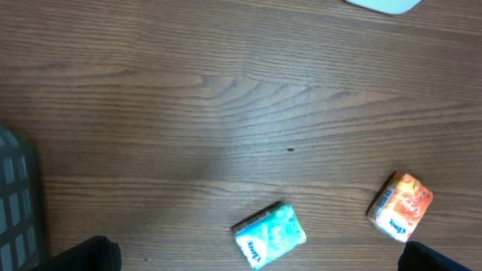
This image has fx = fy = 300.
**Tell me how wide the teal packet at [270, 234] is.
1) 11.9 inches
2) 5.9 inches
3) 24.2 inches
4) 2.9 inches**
4

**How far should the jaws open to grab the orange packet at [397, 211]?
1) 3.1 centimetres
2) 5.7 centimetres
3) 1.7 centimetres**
2

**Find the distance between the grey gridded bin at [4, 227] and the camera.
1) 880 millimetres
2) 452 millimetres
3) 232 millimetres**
3

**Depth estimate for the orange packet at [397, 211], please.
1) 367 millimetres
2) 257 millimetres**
1

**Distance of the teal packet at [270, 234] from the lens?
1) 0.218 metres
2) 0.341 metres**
2

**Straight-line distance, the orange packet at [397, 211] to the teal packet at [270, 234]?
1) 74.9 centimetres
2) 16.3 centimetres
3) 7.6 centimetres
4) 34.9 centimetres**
2

